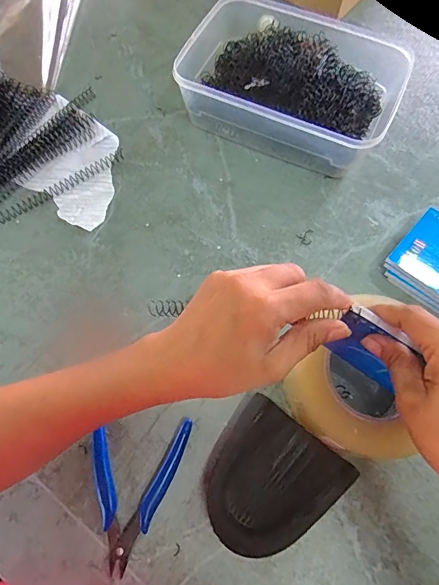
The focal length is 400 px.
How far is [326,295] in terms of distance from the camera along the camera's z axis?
23.5 cm

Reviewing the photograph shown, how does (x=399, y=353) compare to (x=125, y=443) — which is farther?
(x=125, y=443)

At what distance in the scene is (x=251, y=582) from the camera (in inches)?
12.55

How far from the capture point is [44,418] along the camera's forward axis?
0.250 meters

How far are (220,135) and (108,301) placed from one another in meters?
0.240

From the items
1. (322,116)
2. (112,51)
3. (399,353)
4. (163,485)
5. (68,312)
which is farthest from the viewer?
(112,51)

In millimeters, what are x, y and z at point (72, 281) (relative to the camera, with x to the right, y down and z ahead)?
(-149, -11, 407)

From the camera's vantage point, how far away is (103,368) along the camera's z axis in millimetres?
251

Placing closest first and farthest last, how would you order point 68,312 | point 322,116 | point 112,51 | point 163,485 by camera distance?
point 163,485, point 68,312, point 322,116, point 112,51

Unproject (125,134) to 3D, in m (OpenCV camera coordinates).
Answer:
(-0.114, -0.190, 0.482)

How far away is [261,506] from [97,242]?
0.966 feet

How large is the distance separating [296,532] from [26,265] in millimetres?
350

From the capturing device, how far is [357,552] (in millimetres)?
325

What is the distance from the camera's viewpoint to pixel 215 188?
1.485 ft

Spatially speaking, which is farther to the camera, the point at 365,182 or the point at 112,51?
the point at 112,51

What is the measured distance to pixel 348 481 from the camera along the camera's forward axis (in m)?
0.322

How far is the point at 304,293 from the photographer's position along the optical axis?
0.749 feet

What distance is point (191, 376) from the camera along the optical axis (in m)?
0.236

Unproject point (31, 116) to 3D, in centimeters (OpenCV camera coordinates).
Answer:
(-22.5, -21.2, 48.0)

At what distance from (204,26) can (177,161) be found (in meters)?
0.154

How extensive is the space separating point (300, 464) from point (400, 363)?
136 mm

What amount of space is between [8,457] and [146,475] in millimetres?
122

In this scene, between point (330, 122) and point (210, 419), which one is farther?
point (330, 122)
